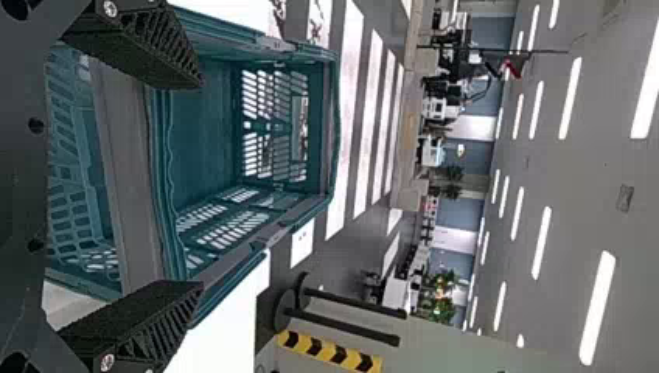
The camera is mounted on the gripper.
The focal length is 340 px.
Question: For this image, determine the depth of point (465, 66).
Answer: 9.12 m

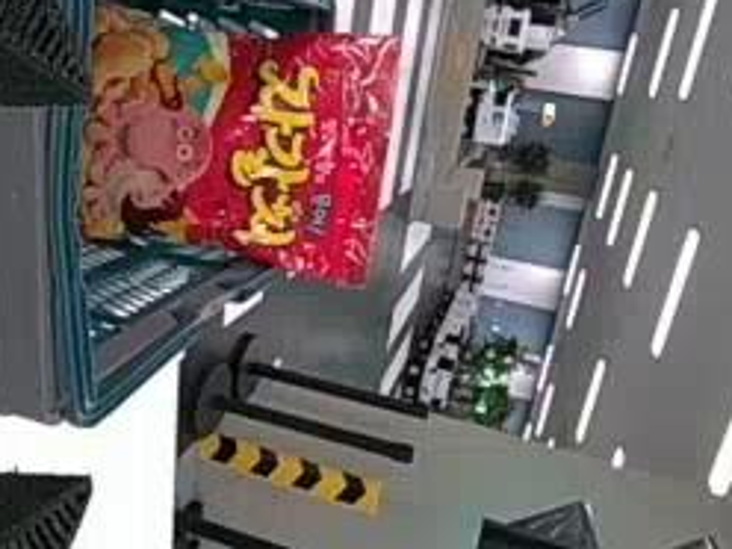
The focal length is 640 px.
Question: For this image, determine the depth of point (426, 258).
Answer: 8.98 m

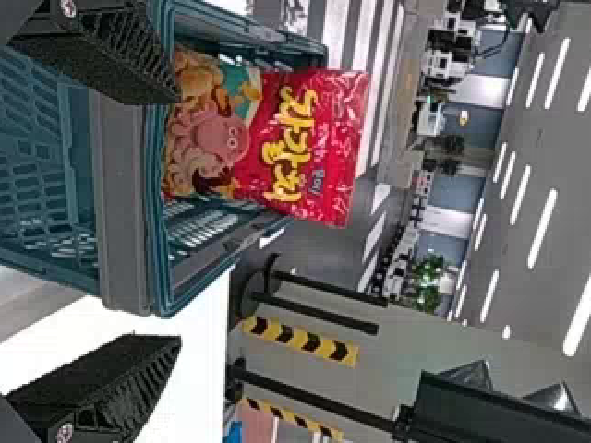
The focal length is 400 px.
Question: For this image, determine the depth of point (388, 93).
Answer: 5.87 m

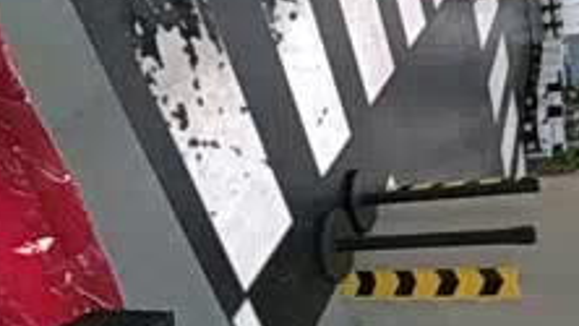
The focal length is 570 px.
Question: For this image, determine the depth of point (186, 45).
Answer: 1.81 m

